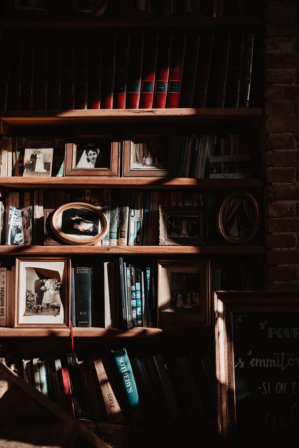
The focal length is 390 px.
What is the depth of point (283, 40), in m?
1.462
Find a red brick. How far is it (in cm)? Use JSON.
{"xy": [280, 174], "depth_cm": 146.0}
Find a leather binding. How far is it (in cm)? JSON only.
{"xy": [15, 73], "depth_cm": 149.7}
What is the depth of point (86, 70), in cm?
149.2
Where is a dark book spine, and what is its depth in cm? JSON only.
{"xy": [107, 70], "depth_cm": 149.1}
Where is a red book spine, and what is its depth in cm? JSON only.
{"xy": [94, 71], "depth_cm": 149.2}
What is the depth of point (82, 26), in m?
1.505
